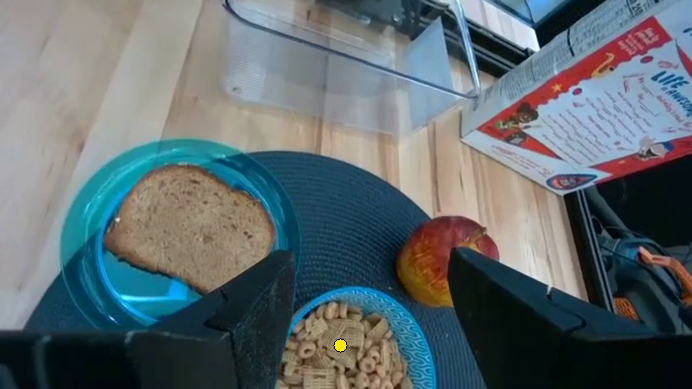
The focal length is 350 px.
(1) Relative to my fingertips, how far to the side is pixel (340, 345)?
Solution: I need to move sideways to line up with pixel (340, 345), and the move is 0.012 m left.
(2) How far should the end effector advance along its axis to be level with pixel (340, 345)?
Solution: The forward distance from the fingertips along the approach axis to pixel (340, 345) is 0.087 m.
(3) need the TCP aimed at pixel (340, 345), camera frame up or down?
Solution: To be aimed dead at pixel (340, 345), I should move in my camera view down.
